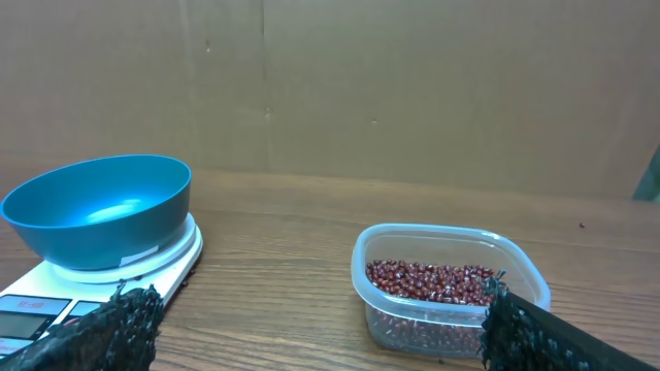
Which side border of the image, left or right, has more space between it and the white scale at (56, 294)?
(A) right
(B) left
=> (A)
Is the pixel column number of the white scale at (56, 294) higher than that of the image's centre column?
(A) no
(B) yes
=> (A)
